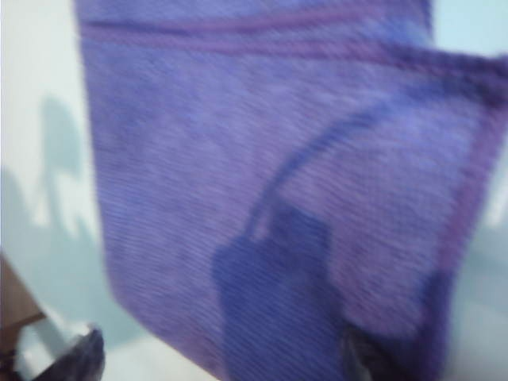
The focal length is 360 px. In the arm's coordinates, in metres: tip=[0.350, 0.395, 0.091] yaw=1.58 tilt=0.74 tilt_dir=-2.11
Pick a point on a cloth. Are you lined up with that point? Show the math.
Cloth: at (270, 159)
Where the gripper would land if lowered vertically: (302, 281)
Gap right in the image ≈ -0.015 m
Gap up in the image ≈ 0.041 m
Image right, in the arm's axes = (cos(yaw), sin(yaw)) = (cos(1.58), sin(1.58)) = (-0.009, 1.000)
Image up, in the arm's axes = (-sin(yaw), cos(yaw)) = (-1.000, -0.009)
Move = gap right · image right + gap up · image up = -0.015 · (-0.009, 1.000) + 0.041 · (-1.000, -0.009) = (-0.041, -0.015) m
Target = tip + move = (0.350, 0.395) + (-0.041, -0.015) = (0.309, 0.380) m
Distance to move = √((-0.041)² + (-0.015)²) = 0.044 m
Lined up (within 0.02 m)? 0.044 ≥ 0.02, so no
